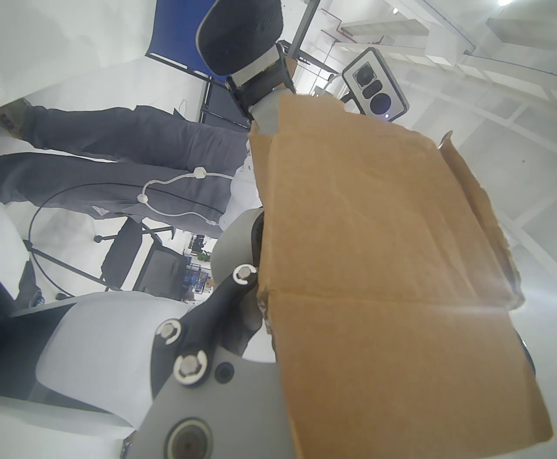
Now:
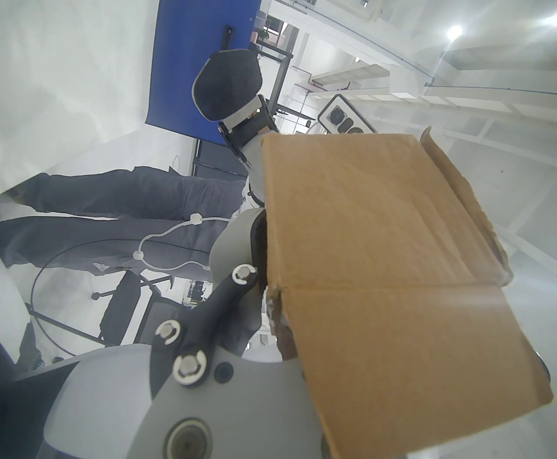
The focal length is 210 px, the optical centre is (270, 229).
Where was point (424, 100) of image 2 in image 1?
[460, 69]
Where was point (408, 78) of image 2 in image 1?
[448, 42]
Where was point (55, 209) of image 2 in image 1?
[53, 147]
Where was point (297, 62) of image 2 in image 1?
[327, 4]
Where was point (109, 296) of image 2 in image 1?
[111, 240]
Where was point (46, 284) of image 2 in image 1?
[48, 223]
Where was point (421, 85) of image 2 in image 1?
[460, 52]
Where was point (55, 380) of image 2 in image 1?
[51, 320]
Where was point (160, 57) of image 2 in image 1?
out of view
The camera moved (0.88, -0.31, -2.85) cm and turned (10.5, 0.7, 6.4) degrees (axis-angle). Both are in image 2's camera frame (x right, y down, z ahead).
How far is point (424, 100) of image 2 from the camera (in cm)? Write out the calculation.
Same point in image 1: (460, 69)
Lens distortion: too large to triangulate
Estimated depth ≈ 486.9 cm
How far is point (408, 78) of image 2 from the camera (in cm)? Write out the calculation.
Same point in image 1: (448, 42)
Lens distortion: too large to triangulate
Estimated depth ≈ 472.8 cm
